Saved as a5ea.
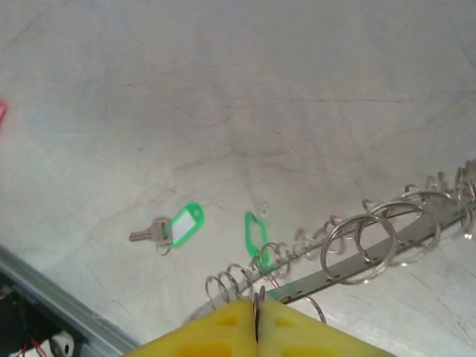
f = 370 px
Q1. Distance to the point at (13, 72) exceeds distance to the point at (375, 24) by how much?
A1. About 20.4 cm.

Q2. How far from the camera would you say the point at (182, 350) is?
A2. The depth is 7.0 cm.

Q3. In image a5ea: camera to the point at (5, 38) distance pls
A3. Roughly 45.2 cm.

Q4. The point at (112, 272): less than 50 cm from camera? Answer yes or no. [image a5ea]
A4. yes

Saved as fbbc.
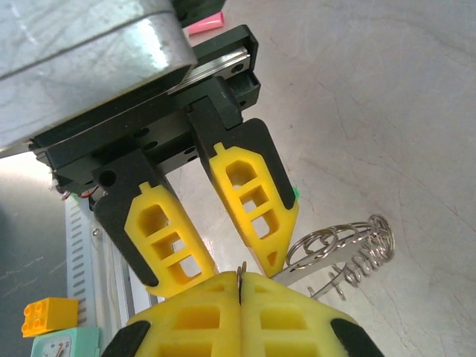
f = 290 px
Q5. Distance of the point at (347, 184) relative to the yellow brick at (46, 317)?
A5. approx 33.0 cm

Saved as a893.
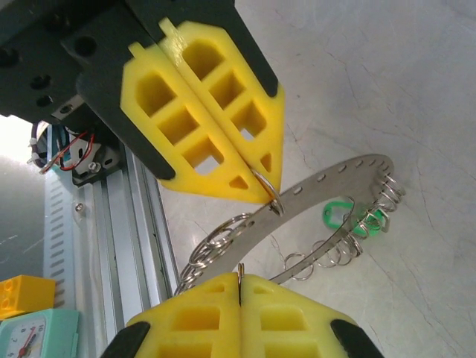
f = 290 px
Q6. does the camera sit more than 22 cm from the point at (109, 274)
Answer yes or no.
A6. yes

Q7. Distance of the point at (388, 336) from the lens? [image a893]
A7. Looks like 19.8 cm.

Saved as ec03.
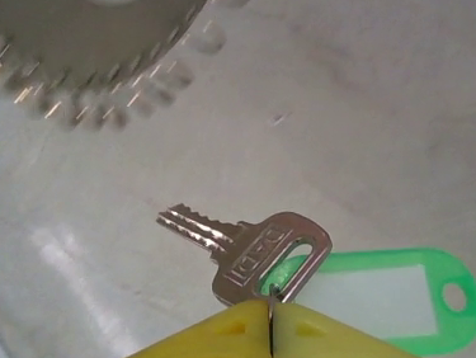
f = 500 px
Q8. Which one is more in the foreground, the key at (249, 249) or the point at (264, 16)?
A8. Should be the key at (249, 249).

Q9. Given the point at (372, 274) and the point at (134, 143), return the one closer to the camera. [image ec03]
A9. Pretty sure it's the point at (372, 274).

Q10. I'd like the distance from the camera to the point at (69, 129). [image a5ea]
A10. That's 39.5 cm.

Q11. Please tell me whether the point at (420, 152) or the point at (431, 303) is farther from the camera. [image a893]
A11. The farther one is the point at (420, 152).

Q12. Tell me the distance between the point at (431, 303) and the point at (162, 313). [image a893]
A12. Estimated: 20.7 cm.

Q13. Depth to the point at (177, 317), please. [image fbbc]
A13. Maybe 6.8 cm.

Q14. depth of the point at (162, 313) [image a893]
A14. The point at (162, 313) sits about 6.7 cm away.

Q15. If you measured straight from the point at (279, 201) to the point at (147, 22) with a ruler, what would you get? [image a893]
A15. Around 7.2 cm.

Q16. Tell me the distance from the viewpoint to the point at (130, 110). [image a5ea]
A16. 35.1 cm.

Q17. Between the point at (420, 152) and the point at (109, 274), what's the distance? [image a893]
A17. Best guess: 30.6 cm.

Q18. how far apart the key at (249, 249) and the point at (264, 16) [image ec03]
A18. They're about 17.0 cm apart.

